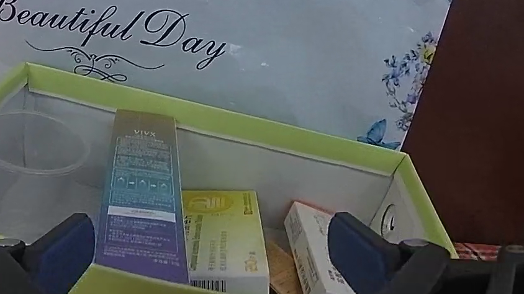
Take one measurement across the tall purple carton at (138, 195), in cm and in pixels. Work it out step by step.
Actual size ≈ 3.8 cm
Edge pixels: (104, 191), (181, 200)
Size in pixels = √((181 - 104)² + (200 - 191)²) = 78 px
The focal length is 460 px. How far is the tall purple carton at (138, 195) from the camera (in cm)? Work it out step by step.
Depth = focal length × actual size / size in pixels = 460 × 3.8 / 78 = 22.4 cm
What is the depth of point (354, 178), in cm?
31.7
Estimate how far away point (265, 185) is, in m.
0.324
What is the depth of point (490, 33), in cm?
30.9
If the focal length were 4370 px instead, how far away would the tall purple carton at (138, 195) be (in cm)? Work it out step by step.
Depth = focal length × actual size / size in pixels = 4370 × 3.8 / 78 = 212.9 cm
